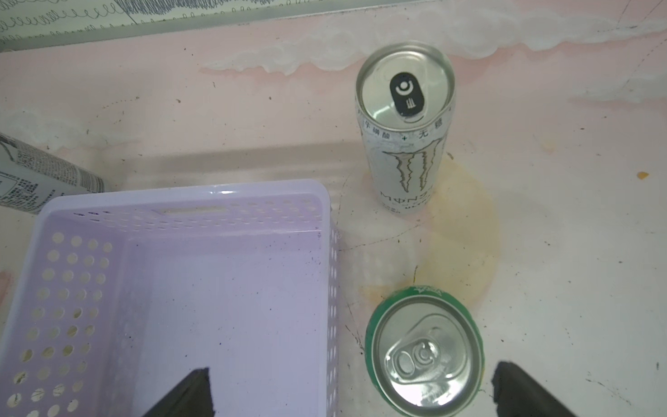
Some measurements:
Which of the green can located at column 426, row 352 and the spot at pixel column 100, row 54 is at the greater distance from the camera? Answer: The spot at pixel column 100, row 54
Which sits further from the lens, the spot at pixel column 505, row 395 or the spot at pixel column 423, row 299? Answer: The spot at pixel column 423, row 299
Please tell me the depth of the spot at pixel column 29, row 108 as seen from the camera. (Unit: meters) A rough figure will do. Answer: 0.45 m
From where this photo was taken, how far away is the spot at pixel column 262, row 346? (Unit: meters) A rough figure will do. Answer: 0.28 m
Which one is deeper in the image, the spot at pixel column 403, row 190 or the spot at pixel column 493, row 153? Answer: The spot at pixel column 493, row 153
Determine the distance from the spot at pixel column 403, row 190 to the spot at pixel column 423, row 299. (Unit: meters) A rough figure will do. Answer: 0.09 m
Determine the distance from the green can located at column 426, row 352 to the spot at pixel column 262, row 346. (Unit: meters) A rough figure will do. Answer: 0.18 m
